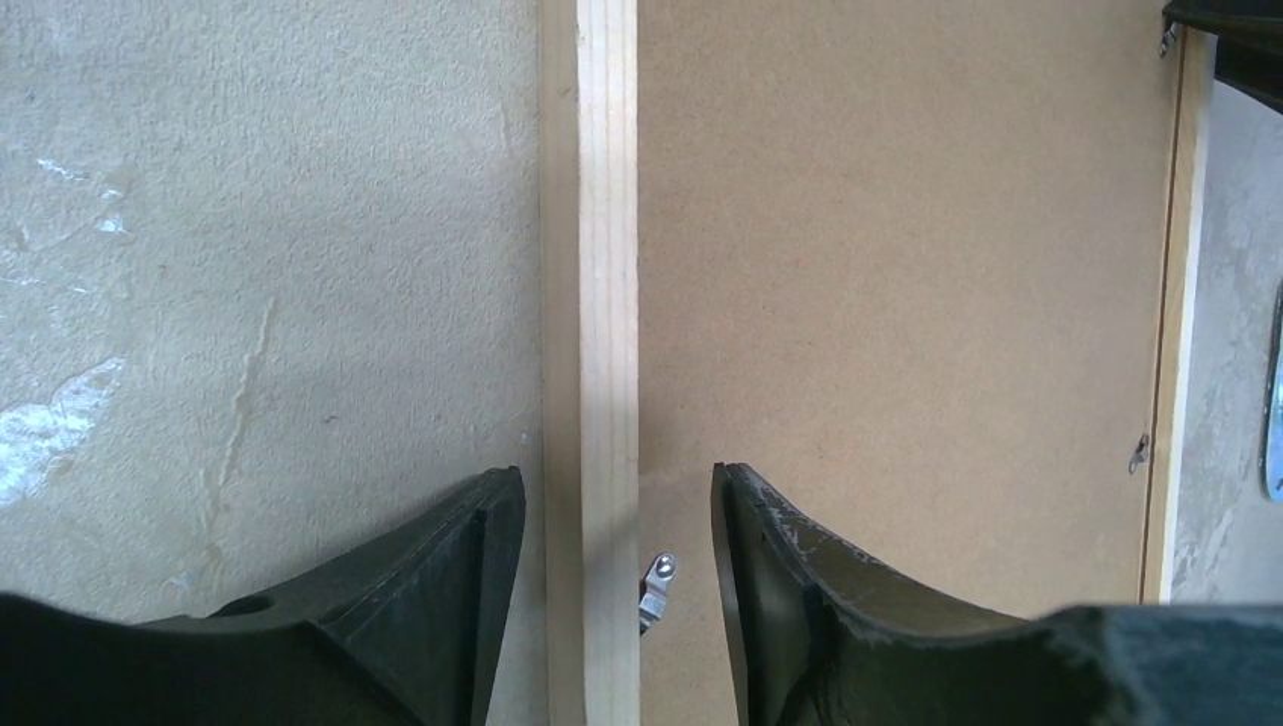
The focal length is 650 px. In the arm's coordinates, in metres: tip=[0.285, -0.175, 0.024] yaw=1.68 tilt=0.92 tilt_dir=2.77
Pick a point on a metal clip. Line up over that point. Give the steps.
Metal clip: at (661, 570)
Where the gripper would land: (613, 477)
Gap right in the picture ≈ 0.024 m
Gap up in the picture ≈ -0.031 m
Picture right, in the arm's axes = (cos(yaw), sin(yaw)) = (cos(1.68), sin(1.68)) = (-0.109, 0.994)
Picture up, in the arm's axes = (-sin(yaw), cos(yaw)) = (-0.994, -0.109)
Move = gap right · picture right + gap up · picture up = 0.024 · (-0.109, 0.994) + (-0.031) · (-0.994, -0.109) = (0.028, 0.027) m
Target = tip + move = (0.285, -0.175) + (0.028, 0.027) = (0.313, -0.148) m
Distance to move = √(0.028² + 0.027²) = 0.039 m
Already lined up (within 0.02 m)? 0.039 ≥ 0.02, so no
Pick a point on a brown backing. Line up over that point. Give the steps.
Brown backing: at (907, 152)
Where the gripper would land: (613, 477)
Gap right in the picture ≈ 0.116 m
Gap up in the picture ≈ 0.096 m
Picture right, in the arm's axes = (cos(yaw), sin(yaw)) = (cos(1.68), sin(1.68)) = (-0.109, 0.994)
Picture up, in the arm's axes = (-sin(yaw), cos(yaw)) = (-0.994, -0.109)
Move = gap right · picture right + gap up · picture up = 0.116 · (-0.109, 0.994) + 0.096 · (-0.994, -0.109) = (-0.108, 0.105) m
Target = tip + move = (0.285, -0.175) + (-0.108, 0.105) = (0.177, -0.070) m
Distance to move = √((-0.108)² + 0.105²) = 0.151 m
Already lined up (within 0.02 m)? 0.151 ≥ 0.02, so no
